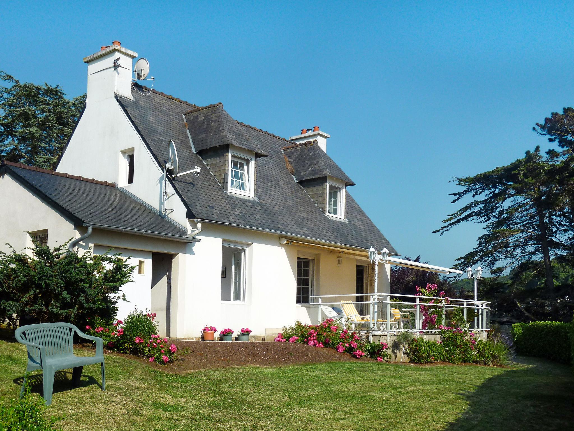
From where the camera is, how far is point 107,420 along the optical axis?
7.05m

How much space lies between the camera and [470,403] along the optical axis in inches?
356

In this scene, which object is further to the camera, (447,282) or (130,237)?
(447,282)

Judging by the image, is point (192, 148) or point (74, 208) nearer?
point (74, 208)

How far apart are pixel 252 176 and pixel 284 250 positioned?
8.27 ft

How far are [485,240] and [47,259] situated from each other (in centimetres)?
2576

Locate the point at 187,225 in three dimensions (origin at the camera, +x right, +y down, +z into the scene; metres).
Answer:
(-2.54, 0.25, 14.43)

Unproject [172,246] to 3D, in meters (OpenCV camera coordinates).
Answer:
(-2.88, 0.79, 14.20)

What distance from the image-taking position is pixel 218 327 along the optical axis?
15.2 m

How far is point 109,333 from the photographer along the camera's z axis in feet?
35.8

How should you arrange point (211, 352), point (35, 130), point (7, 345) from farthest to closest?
point (35, 130), point (211, 352), point (7, 345)

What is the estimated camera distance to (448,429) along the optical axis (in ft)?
24.9

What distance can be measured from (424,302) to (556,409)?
11.2m

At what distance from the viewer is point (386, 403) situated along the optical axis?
8867mm

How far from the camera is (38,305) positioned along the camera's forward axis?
394 inches

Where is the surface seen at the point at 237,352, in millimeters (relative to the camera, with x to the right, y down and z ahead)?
(-1102, 3054, 12602)

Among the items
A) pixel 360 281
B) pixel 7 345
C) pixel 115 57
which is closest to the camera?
pixel 7 345

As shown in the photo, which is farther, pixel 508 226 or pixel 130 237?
pixel 508 226

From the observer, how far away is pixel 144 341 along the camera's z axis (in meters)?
10.6

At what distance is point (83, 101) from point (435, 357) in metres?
26.7

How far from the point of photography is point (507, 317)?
3136cm

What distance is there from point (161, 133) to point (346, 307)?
771cm

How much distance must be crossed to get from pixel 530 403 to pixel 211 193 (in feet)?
32.4
